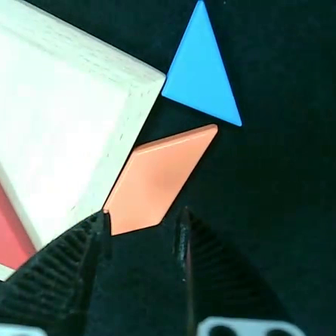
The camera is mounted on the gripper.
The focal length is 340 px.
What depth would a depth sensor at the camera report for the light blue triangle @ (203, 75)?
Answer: 0.126 m
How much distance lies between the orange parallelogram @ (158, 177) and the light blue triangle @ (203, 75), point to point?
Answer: 0.045 m
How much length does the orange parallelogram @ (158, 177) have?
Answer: 0.055 m
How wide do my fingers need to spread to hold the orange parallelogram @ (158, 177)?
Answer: 0.026 m
